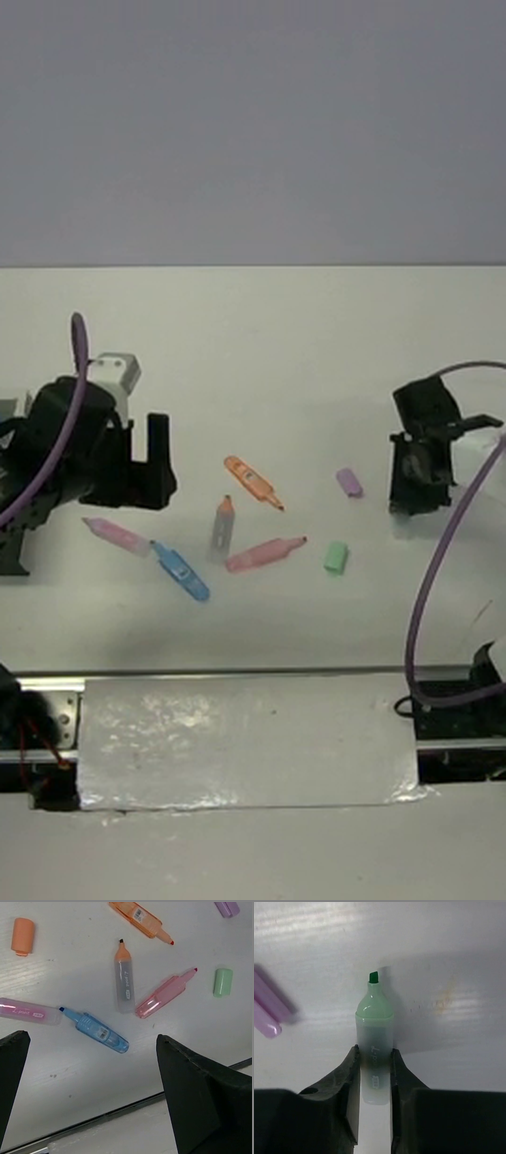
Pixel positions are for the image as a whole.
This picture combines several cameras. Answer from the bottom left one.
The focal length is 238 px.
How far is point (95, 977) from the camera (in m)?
0.33
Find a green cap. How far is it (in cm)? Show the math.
Pixel: (222, 982)
Edges: (221, 996), (224, 968)
Apparent size = √((224 - 221)² + (996 - 968)²) = 28 px
Physical size ≈ 4.4 cm
Distance from the camera = focal length · physical size / apparent size = 238 · 4.4 / 28 = 37.4 cm
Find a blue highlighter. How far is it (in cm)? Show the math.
Pixel: (96, 1030)
Edges: (62, 1007), (126, 1050)
Apparent size = √((126 - 62)² + (1050 - 1007)²) = 77 px
Physical size ≈ 11.1 cm
Distance from the camera = focal length · physical size / apparent size = 238 · 11.1 / 77 = 34.3 cm
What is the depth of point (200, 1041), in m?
0.38
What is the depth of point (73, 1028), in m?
0.33
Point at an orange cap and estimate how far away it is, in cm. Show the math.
Pixel: (22, 936)
Edges: (21, 955), (25, 918)
Apparent size = √((25 - 21)² + (955 - 918)²) = 37 px
Physical size ≈ 4.5 cm
Distance from the camera = focal length · physical size / apparent size = 238 · 4.5 / 37 = 28.9 cm
